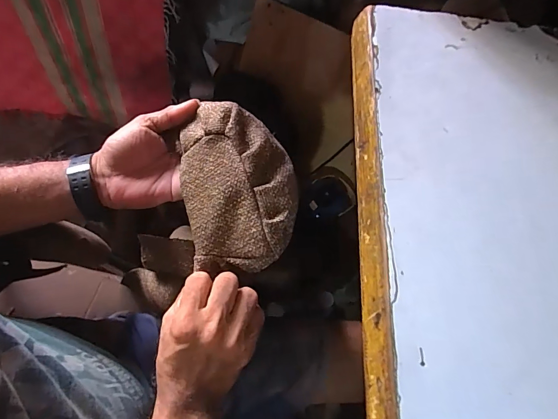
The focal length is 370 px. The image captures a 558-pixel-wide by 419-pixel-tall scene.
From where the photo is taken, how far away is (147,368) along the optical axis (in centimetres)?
43.6

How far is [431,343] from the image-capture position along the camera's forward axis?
1.059 feet

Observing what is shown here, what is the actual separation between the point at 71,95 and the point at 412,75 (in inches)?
36.17

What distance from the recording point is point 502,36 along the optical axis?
0.464 metres

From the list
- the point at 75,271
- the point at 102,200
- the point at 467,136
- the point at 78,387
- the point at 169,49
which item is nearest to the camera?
the point at 78,387

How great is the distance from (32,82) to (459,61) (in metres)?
1.005

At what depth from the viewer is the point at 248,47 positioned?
3.253 ft

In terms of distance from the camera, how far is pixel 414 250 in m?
0.347

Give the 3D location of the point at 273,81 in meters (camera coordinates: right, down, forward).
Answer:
(-0.020, -0.356, 1.012)

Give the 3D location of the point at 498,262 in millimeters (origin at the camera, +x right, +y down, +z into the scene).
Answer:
(191, 46, 356)

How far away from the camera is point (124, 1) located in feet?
2.380

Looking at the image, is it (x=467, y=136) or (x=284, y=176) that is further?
(x=467, y=136)

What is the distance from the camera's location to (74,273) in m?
0.570

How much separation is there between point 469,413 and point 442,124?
263 millimetres

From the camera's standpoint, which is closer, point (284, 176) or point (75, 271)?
point (284, 176)

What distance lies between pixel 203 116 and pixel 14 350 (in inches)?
9.82

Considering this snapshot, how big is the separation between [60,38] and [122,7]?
0.173 metres

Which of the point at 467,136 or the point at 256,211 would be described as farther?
the point at 467,136

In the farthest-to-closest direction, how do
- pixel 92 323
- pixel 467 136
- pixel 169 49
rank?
pixel 169 49 > pixel 92 323 > pixel 467 136

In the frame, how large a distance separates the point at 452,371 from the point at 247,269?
186mm

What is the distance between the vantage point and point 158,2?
73.7 centimetres

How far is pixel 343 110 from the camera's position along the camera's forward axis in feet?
3.201

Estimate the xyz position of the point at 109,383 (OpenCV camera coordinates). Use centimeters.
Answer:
(-16.7, 17.0, 35.2)
